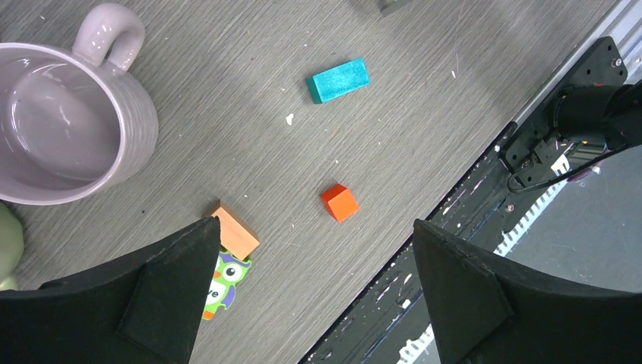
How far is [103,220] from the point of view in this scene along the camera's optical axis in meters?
0.277

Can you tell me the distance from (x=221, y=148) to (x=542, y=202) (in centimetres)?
40.8

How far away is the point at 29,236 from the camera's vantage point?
26.3 cm

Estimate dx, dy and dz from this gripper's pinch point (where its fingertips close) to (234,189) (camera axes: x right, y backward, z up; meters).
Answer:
(-0.078, -0.155, 0.013)

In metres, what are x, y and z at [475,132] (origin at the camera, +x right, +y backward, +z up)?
(0.178, -0.374, 0.059)

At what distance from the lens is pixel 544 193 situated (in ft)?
1.395

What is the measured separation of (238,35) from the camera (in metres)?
0.278

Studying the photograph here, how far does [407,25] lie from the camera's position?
0.322 m

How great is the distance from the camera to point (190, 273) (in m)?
0.114

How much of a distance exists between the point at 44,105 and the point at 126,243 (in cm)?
12.6

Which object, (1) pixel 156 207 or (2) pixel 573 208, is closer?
(1) pixel 156 207

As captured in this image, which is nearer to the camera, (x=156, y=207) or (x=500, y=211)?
(x=156, y=207)

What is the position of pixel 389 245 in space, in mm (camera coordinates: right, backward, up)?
(78, -370, -69)

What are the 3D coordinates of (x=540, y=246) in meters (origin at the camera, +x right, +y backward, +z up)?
(0.300, -0.442, -0.084)

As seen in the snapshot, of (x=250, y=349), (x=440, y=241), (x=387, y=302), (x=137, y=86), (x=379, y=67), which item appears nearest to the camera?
(x=440, y=241)

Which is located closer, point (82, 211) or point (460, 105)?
point (82, 211)

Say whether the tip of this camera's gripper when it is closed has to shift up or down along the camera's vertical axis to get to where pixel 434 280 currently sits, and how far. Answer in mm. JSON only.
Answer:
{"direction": "down", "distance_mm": 18}

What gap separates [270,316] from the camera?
1.130ft

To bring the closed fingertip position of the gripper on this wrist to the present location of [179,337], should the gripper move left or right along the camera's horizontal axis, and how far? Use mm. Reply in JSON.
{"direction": "left", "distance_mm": 44}

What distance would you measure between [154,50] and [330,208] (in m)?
0.200

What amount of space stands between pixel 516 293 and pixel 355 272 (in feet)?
0.995

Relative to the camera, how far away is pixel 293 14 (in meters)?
0.288

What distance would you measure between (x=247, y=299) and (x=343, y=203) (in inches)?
5.48

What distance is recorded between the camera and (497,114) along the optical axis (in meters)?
0.377

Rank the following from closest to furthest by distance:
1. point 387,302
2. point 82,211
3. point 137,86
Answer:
point 137,86 < point 82,211 < point 387,302

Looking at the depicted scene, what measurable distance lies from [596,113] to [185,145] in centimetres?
41.4

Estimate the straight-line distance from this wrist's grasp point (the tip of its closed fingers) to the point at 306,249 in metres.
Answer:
0.198
